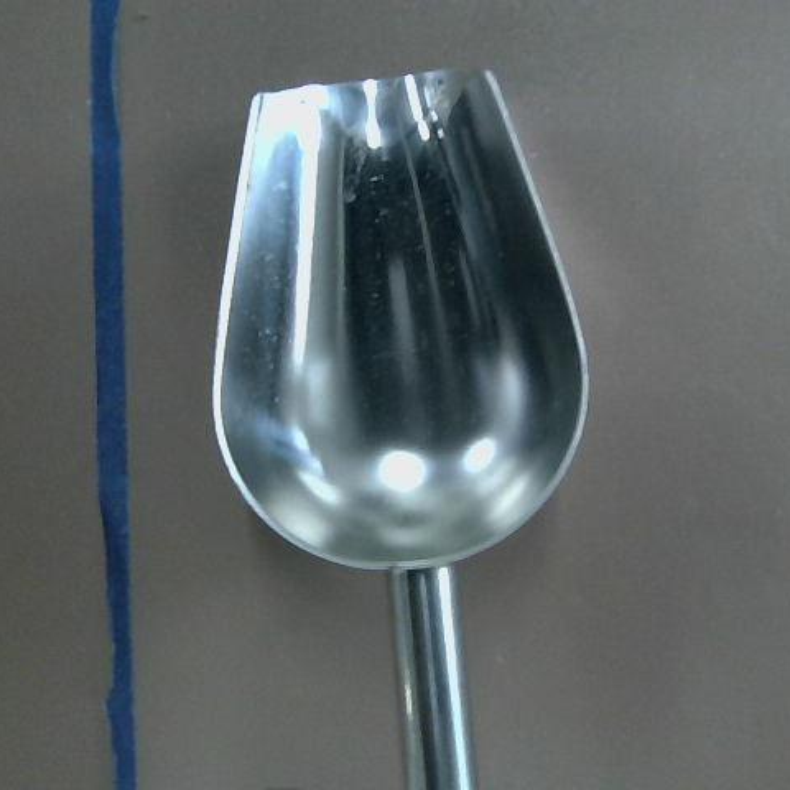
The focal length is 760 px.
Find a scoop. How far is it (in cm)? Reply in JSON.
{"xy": [404, 379], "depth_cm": 22.1}
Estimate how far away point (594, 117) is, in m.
0.239
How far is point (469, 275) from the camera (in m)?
0.224
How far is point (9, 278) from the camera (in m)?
0.245
